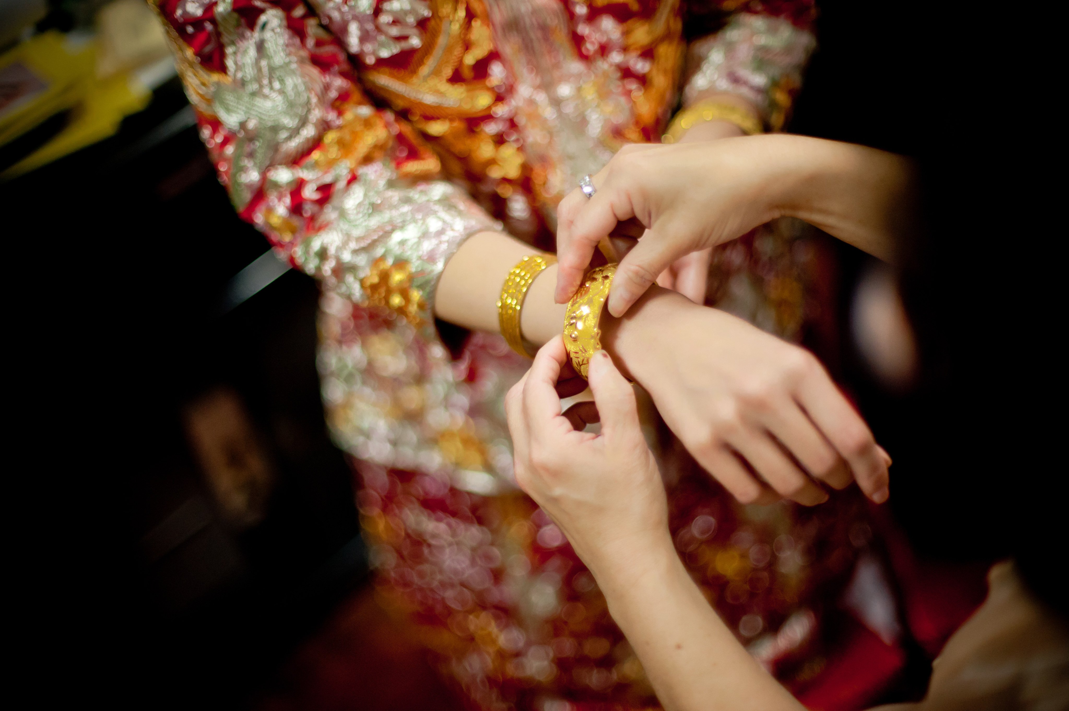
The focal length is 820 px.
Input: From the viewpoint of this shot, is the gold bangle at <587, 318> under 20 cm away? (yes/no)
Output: no
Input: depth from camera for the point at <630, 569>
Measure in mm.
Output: The point at <630, 569> sits about 416 mm away.
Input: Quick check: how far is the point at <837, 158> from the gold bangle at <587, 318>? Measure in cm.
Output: It's about 16.5 cm.
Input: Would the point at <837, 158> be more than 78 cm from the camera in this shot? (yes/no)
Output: no
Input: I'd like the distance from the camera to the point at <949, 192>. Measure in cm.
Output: Roughly 27.6 cm.
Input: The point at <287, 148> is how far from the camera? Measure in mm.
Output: Estimated at 524 mm.
